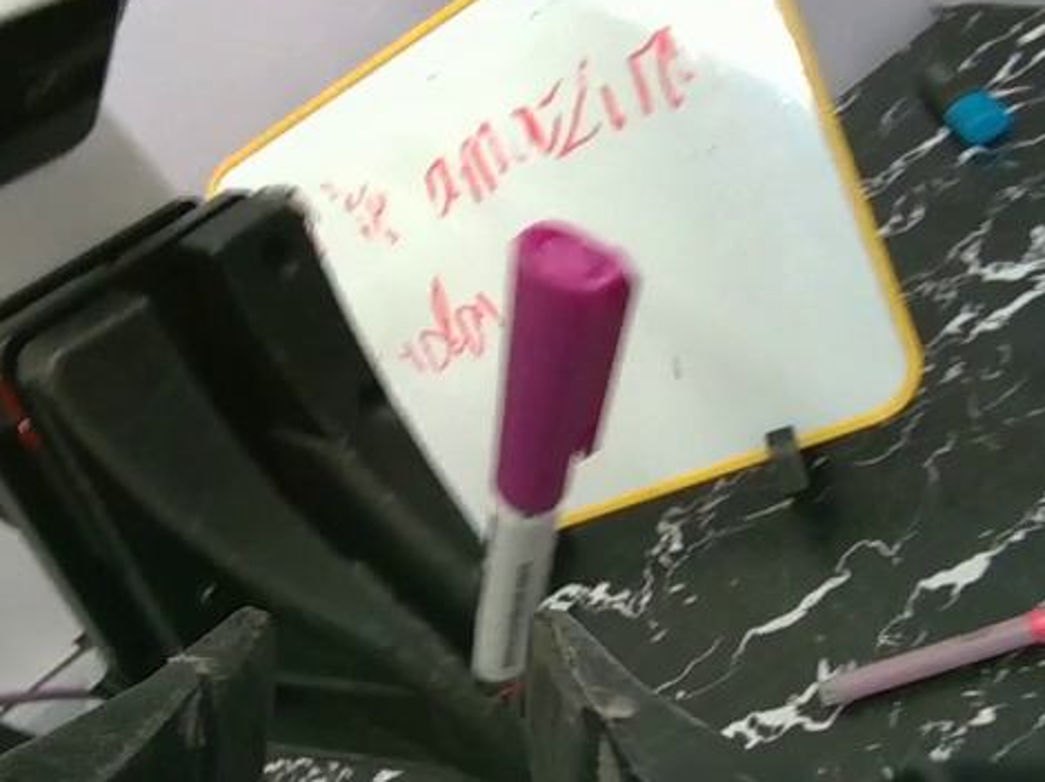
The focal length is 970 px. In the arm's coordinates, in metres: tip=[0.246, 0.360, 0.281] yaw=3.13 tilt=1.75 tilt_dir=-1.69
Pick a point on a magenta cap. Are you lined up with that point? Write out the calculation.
Magenta cap: at (572, 283)
Going straight down, the gripper lands at: (510, 754)
Offset right in the image ≈ 0.050 m
Offset up in the image ≈ -0.009 m (measured in the arm's xy plane; from this camera angle, the point appears above the landing spot)
Image right, in the arm's axes = (cos(yaw), sin(yaw)) = (cos(3.13), sin(3.13)) = (-1.000, 0.012)
Image up, in the arm's axes = (-sin(yaw), cos(yaw)) = (-0.012, -1.000)
Move = offset right * image right + offset up * image up = 0.050 * (-1.000, 0.012) + (-0.009) * (-0.012, -1.000) = (-0.050, 0.010) m
Target = tip + move = (0.246, 0.360) + (-0.050, 0.010) = (0.196, 0.370) m
Distance to move = sqrt((-0.050)^2 + 0.010^2) = 0.051 m
Lined up (within 0.02 m)? 0.051 >= 0.02, so no
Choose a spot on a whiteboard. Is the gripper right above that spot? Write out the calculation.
Whiteboard: at (599, 103)
Going straight down, the gripper lands at: (510, 754)
Offset right in the image ≈ 0.062 m
Offset up in the image ≈ 0.385 m
Image right, in the arm's axes = (cos(yaw), sin(yaw)) = (cos(3.13), sin(3.13)) = (-1.000, 0.012)
Image up, in the arm's axes = (-sin(yaw), cos(yaw)) = (-0.012, -1.000)
Move = offset right * image right + offset up * image up = 0.062 * (-1.000, 0.012) + 0.385 * (-0.012, -1.000) = (-0.067, -0.384) m
Target = tip + move = (0.246, 0.360) + (-0.067, -0.384) = (0.179, -0.024) m
Distance to move = sqrt((-0.067)^2 + (-0.384)^2) = 0.390 m
Lined up (within 0.02 m)? 0.390 >= 0.02, so no
